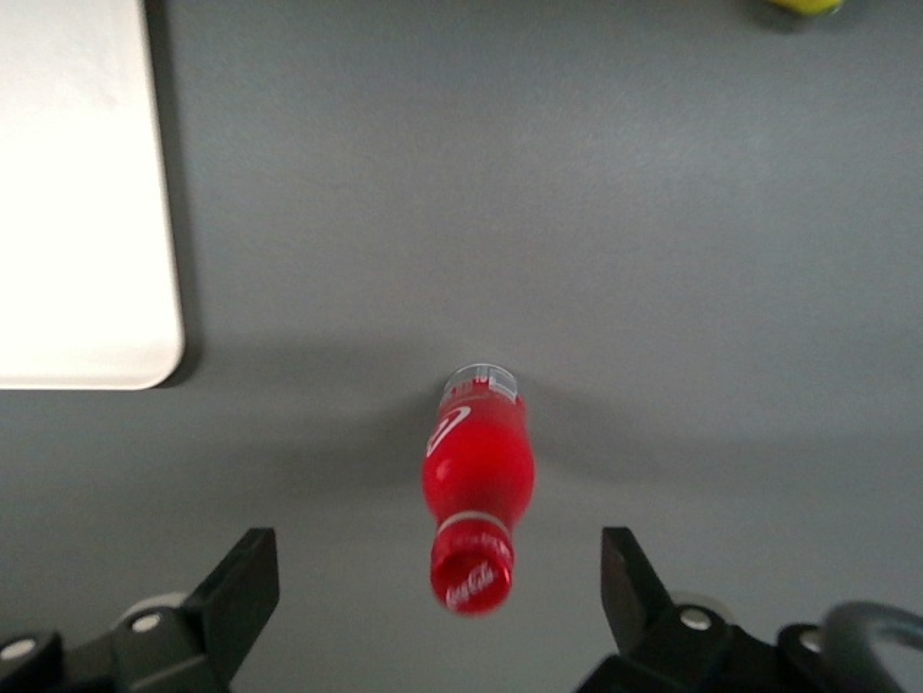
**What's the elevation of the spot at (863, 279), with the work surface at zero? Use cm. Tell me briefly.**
Measured up from the work surface, the spot at (863, 279) is at 0.0 cm.

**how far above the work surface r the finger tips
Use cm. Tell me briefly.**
To bring its tips level with the work surface, the hand must descend 19.7 cm.

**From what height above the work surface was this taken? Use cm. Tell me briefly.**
The camera is 33.6 cm above the work surface.

